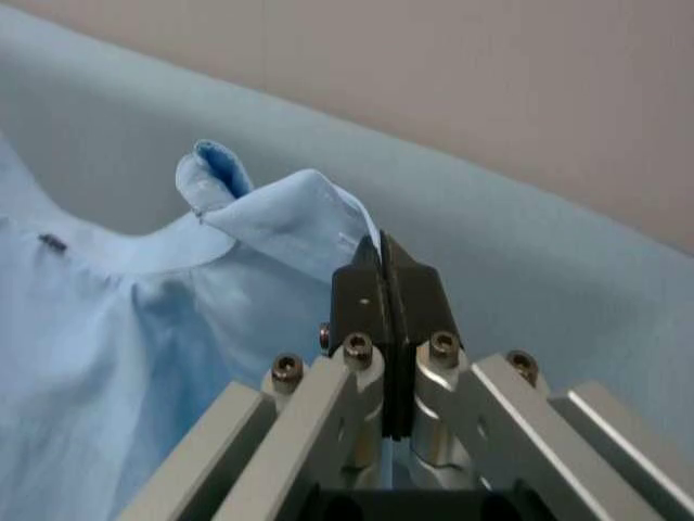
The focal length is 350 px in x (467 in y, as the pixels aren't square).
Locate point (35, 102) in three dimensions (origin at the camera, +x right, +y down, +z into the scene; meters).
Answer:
(-0.571, -0.223, 0.645)

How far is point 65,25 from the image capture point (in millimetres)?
720

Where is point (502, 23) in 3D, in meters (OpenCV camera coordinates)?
(0.201, -0.227, 0.441)

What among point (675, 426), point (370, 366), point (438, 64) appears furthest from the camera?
point (438, 64)

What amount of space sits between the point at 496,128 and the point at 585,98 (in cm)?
10.6

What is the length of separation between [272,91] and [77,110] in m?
0.35

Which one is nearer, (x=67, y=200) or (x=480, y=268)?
(x=480, y=268)

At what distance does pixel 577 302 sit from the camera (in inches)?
16.12

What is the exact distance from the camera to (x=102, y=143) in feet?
2.02

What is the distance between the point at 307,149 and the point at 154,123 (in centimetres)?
26.3

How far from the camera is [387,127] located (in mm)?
553

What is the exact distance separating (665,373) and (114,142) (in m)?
0.82

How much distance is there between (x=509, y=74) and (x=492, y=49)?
0.107ft

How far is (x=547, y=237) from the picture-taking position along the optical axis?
0.42 metres

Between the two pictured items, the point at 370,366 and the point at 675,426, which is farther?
the point at 675,426

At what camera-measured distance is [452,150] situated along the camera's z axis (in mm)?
527

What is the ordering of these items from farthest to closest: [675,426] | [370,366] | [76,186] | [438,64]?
[76,186] → [438,64] → [675,426] → [370,366]

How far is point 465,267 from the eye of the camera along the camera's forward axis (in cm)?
44.5

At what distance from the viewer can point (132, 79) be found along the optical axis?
0.58 metres

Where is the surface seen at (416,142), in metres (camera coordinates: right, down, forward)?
(0.113, -0.140, 0.545)

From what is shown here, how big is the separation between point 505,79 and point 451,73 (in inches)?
2.79

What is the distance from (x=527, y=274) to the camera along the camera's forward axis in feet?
1.38

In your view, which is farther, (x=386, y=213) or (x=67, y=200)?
(x=67, y=200)
